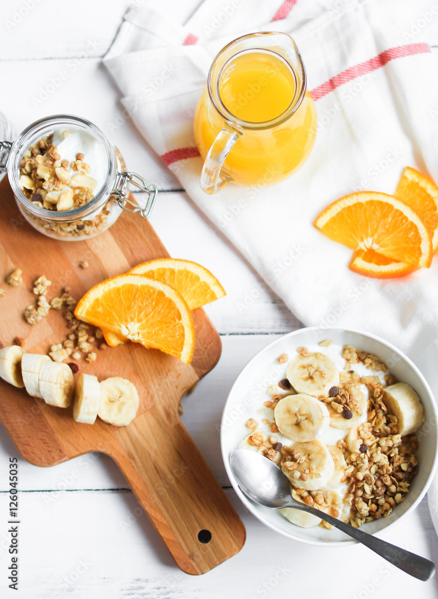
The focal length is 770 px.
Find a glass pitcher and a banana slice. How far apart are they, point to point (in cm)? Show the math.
Glass pitcher: at (255, 113), depth ≈ 46.0 cm
Banana slice: at (301, 417), depth ≈ 45.4 cm
Offset across the image ≈ 18.3 cm
Depth offset = 46.0 − 45.4 = 0.6 cm
Distance = √(offset across the image² + depth offset²) = √(18.3² + 0.6²) = 18.3 cm
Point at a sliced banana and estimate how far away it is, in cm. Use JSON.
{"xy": [308, 465], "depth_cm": 44.8}
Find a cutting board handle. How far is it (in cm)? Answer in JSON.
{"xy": [179, 491], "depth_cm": 47.3}
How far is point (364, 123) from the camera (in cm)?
50.5
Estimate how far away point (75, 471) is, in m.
0.49
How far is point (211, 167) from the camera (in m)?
0.45
